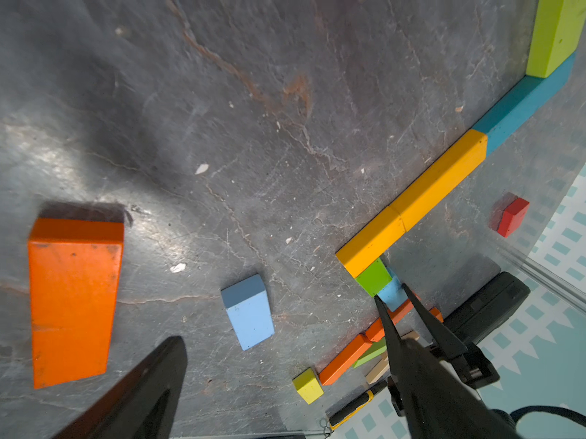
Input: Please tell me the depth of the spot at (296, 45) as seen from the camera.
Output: Estimated at 4.1in.
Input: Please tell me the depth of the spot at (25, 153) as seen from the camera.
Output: Estimated at 3.3in.
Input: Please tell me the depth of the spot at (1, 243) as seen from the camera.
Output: Estimated at 3.7in.
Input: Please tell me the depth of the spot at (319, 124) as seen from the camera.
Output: Estimated at 5.2in.
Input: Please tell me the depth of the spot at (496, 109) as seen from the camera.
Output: Estimated at 7.9in.
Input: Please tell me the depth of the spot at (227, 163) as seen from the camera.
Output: Estimated at 4.7in.
